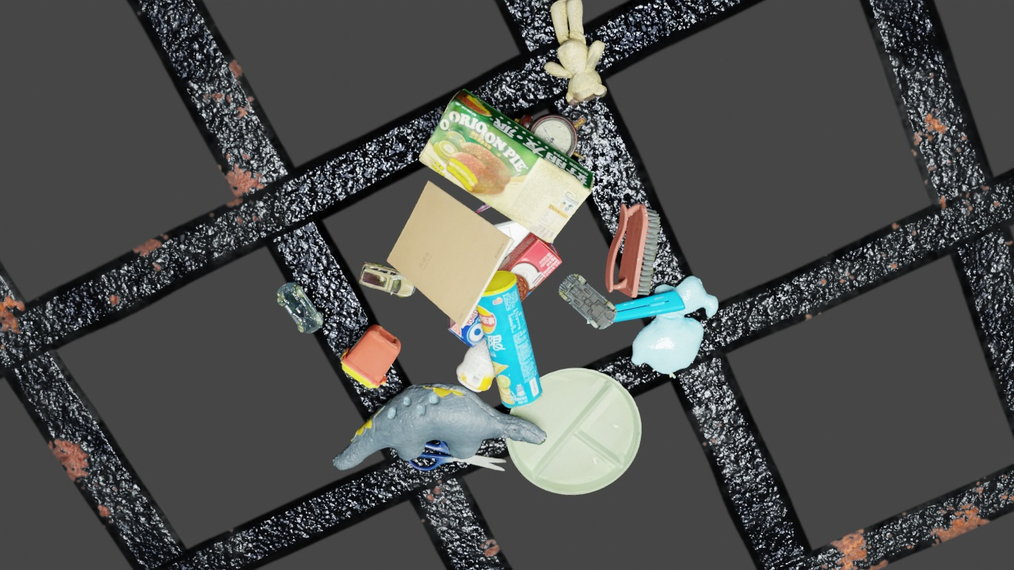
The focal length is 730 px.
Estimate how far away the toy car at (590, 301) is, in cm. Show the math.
Opposite edges: (563, 280), (612, 324)
Actual span across the view ~ 10.7 cm
Span in pixels = sqrt((612 - 563)**2 + (324 - 280)**2) = 66 px
Distance from the camera = focal length * actual span / span in pixels = 730 * 10.7 / 66 = 118.3 cm
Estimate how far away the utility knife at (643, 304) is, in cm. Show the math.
Opposite edges: (612, 320), (684, 305)
Actual span across the view ~ 12.0 cm
Span in pixels = sqrt((684 - 612)**2 + (320 - 305)**2) = 74 px
Distance from the camera = focal length * actual span / span in pixels = 730 * 12.0 / 74 = 118.4 cm
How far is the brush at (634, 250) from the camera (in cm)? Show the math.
Opposite edges: (641, 203), (626, 295)
Actual span across the view ~ 14.8 cm
Span in pixels = sqrt((641 - 626)**2 + (295 - 203)**2) = 93 px
Distance from the camera = focal length * actual span / span in pixels = 730 * 14.8 / 93 = 116.2 cm
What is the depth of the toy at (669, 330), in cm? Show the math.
Opposite edges: (696, 277), (656, 371)
Actual span across the view ~ 16.8 cm
Span in pixels = sqrt((696 - 656)**2 + (371 - 277)**2) = 102 px
Distance from the camera = focal length * actual span / span in pixels = 730 * 16.8 / 102 = 120.2 cm
